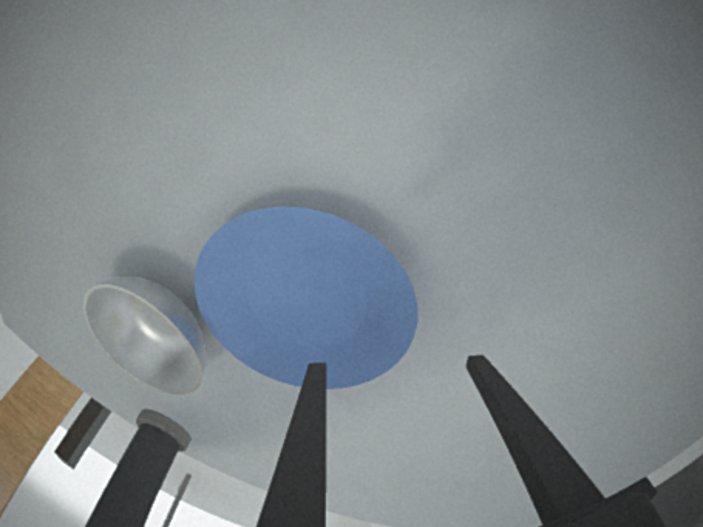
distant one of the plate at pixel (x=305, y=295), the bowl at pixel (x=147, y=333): the bowl
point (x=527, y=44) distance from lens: 13.2 cm
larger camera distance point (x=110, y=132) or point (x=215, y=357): point (x=215, y=357)
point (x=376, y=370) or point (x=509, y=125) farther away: point (x=376, y=370)
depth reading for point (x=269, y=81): 15.9 cm
